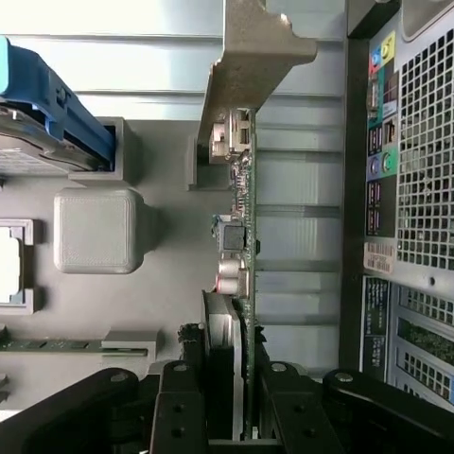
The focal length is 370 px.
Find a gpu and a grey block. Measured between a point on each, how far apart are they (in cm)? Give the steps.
Gpu: at (236, 274), depth ~ 14.5 cm
Grey block: at (98, 232), depth ~ 12.2 cm
Offset across the image ~ 5.0 cm
Depth offset = 14.5 - 12.2 = 2.3 cm
Straight-line distance = sqrt(offset across the image**2 + depth offset**2) = sqrt(5.0**2 + 2.3**2) = 5.5 cm
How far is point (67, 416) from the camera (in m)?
0.084
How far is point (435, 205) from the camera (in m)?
0.181
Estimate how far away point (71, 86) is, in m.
0.267
